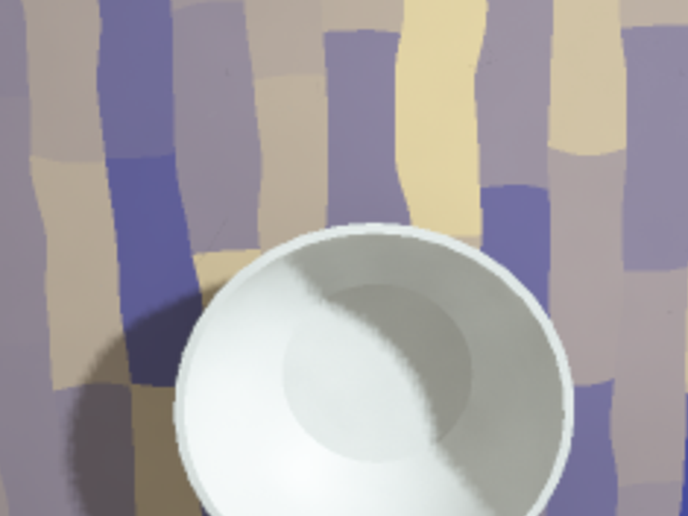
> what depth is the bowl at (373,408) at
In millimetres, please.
approximately 321 mm
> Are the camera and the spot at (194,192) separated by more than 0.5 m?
nope
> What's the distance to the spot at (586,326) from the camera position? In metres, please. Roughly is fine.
approximately 0.31 m
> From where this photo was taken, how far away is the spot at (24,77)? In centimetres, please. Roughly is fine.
approximately 30 cm
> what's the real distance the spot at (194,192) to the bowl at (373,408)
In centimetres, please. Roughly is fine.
approximately 9 cm
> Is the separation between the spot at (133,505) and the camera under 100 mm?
nope
